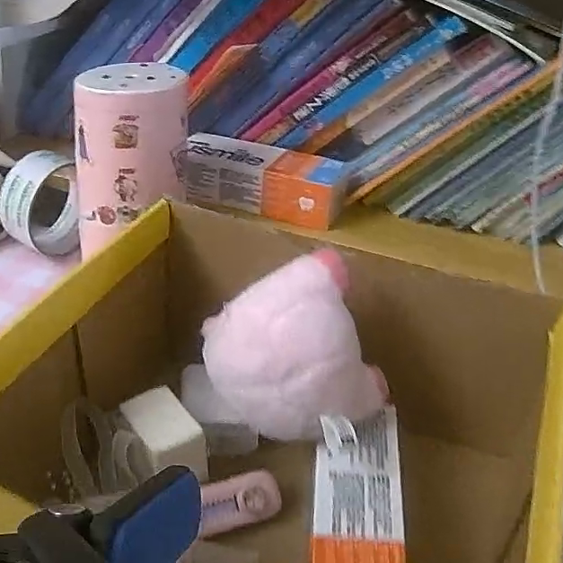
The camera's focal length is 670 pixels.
1. Which is nearer to bumping into the top border of the picture: the pink plush toy or the pink cylinder at (128, 105)?
the pink cylinder
2. If this image were a map with north pointing down, which of the pink cylinder at (128, 105) or the pink plush toy would lie further north?
the pink plush toy
3. To hold on to the pink cylinder at (128, 105) with a single half-width crop, which side should I cut away, left or right?
right
4. Does nudging the pink cylinder at (128, 105) toward the right edge of the picture mean closing in on the pink plush toy sideways?
yes
